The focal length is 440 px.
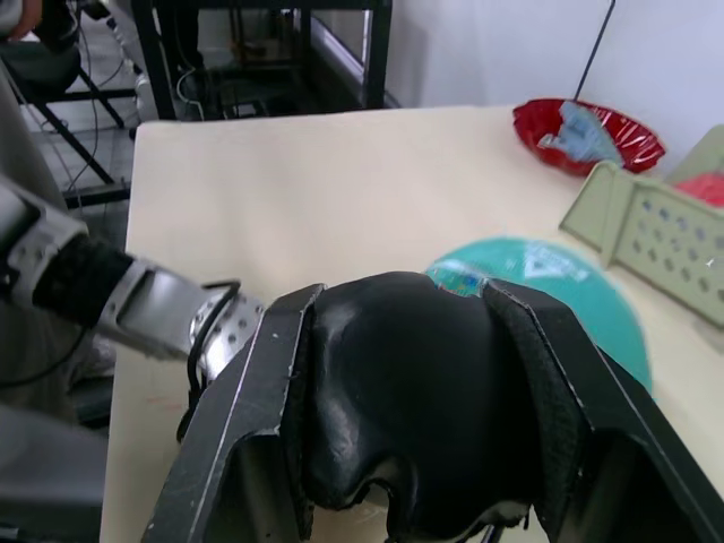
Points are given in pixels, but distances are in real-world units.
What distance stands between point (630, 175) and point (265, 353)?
0.49 m

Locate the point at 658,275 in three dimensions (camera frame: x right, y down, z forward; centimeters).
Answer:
(30.7, 1.0, 45.6)

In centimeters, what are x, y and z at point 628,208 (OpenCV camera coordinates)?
(27.9, -6.0, 46.3)

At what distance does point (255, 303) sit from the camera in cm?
32.2

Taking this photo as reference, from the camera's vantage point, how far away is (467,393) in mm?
70

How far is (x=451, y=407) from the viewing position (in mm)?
69

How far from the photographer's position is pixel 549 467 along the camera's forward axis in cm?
6.6

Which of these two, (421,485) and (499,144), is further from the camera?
(499,144)

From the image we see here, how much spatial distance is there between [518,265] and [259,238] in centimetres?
33.3

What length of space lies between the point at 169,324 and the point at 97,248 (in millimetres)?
71

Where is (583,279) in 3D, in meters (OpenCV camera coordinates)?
(0.129, 0.008, 0.259)

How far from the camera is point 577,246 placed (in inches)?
20.87

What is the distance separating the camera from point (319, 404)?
0.228 ft

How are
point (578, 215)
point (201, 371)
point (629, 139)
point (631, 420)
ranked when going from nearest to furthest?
point (631, 420) → point (201, 371) → point (578, 215) → point (629, 139)

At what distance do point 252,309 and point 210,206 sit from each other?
0.29 metres

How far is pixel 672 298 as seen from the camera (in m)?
0.47

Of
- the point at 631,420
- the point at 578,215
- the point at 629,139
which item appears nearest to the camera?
the point at 631,420

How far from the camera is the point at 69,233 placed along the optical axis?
296 millimetres

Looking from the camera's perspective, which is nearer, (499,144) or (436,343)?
(436,343)

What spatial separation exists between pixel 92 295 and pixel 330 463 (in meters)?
0.29

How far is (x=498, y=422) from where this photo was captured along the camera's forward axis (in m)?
0.07

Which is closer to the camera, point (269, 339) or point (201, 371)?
point (269, 339)
